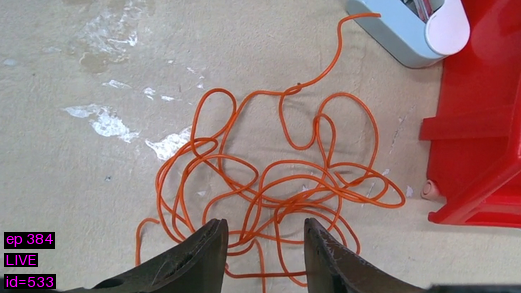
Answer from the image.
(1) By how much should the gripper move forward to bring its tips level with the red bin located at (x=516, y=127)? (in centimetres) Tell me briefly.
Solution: 1.9 cm along the approach axis.
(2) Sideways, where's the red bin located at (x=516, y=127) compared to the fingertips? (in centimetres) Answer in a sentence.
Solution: I'd say 10.7 cm to the right.
